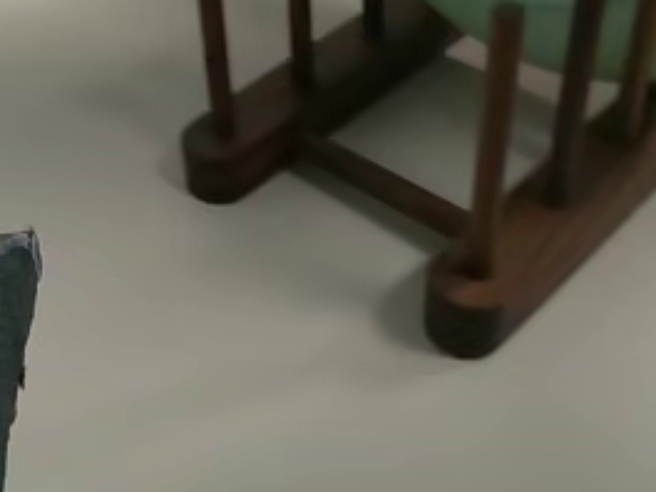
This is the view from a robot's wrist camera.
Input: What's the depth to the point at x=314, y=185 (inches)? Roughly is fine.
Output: about 12 inches
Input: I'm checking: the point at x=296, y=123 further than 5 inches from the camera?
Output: yes
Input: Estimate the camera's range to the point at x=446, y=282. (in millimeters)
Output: about 249 millimeters
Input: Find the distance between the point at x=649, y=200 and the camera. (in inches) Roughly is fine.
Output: about 12 inches
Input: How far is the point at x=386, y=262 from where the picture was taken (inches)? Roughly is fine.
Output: about 11 inches
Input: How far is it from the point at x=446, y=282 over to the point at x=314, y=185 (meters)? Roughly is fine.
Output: about 0.07 meters
